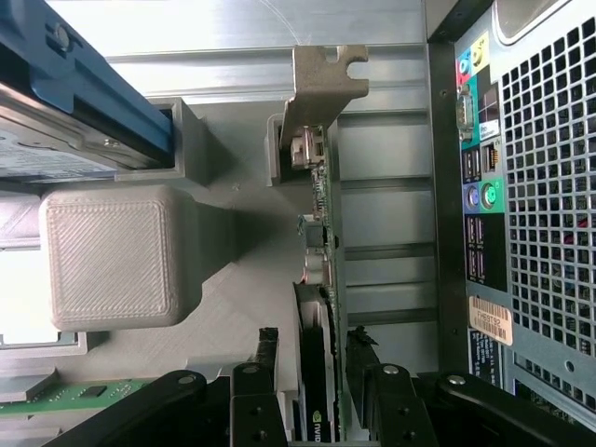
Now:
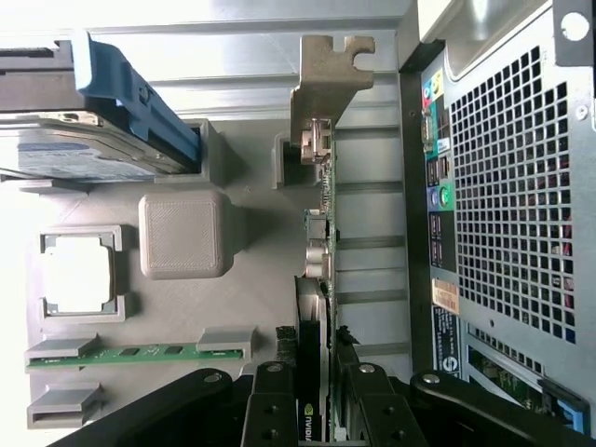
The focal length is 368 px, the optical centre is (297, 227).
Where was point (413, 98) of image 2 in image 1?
[444, 74]
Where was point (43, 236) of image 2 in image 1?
out of view
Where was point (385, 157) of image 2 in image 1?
[406, 148]
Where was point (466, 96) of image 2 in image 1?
[527, 62]
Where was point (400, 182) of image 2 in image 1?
[429, 177]
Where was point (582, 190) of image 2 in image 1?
out of view
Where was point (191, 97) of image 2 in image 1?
[170, 76]
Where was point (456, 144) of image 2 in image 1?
[510, 127]
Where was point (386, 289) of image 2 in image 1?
[411, 307]
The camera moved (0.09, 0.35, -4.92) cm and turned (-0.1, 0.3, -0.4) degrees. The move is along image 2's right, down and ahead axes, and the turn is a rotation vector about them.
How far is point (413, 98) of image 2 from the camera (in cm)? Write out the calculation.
Match in image 1: (444, 74)
Lens distortion: small
Without the rotation = (444, 74) rotated by (0.1, -0.3, 0.4) degrees = (443, 75)
Disparity in x = 443 - 413 = 30 px
Pixels from centre = 443 - 297 = 146 px
Depth = (focal length * move right - pixels from centre * move ahead) / disparity = (368 * 0.09 - 146 * (-4.92)) / 30 = (33.12 - (-718.32)) / 30 = 751.44 / 30 = 25.0 cm
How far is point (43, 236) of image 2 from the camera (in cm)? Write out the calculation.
Match in image 1: out of view, so can't triangulate
Estimated depth: about 24.3 cm
